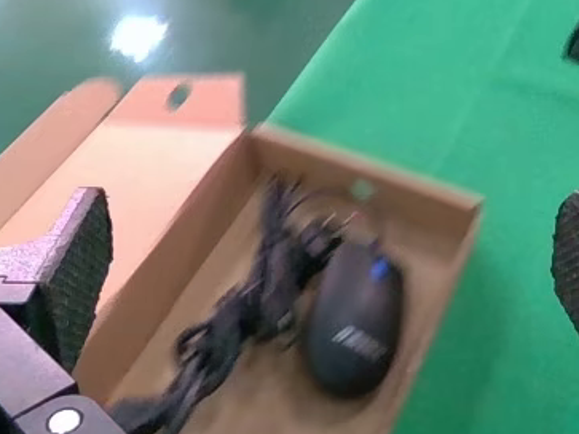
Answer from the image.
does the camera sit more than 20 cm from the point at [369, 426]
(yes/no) Yes
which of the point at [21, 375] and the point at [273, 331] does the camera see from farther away point at [273, 331]
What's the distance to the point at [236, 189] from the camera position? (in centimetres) 44.5
